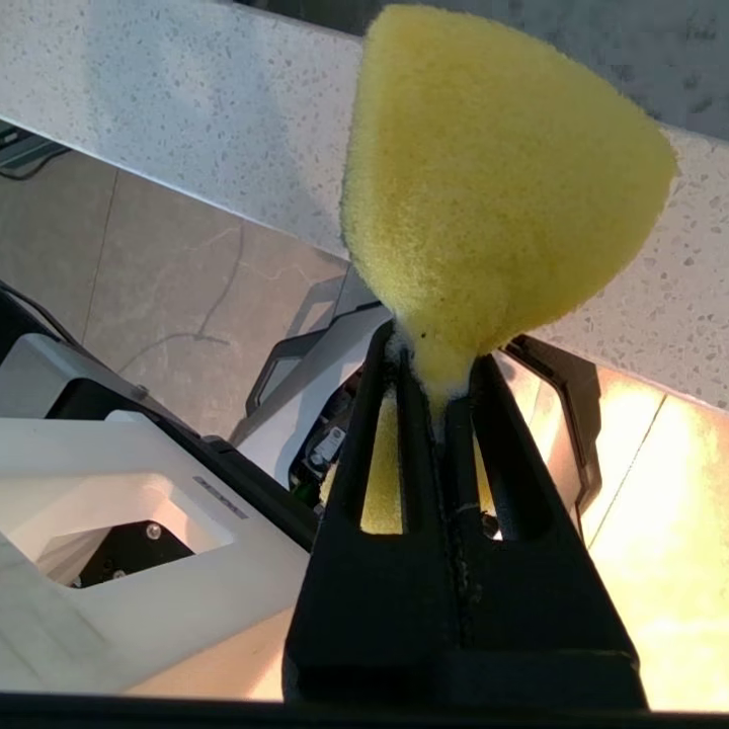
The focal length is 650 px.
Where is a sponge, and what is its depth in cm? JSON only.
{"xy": [494, 172], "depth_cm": 10.4}
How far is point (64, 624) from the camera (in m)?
0.21
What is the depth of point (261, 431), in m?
1.15
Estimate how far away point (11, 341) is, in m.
0.46
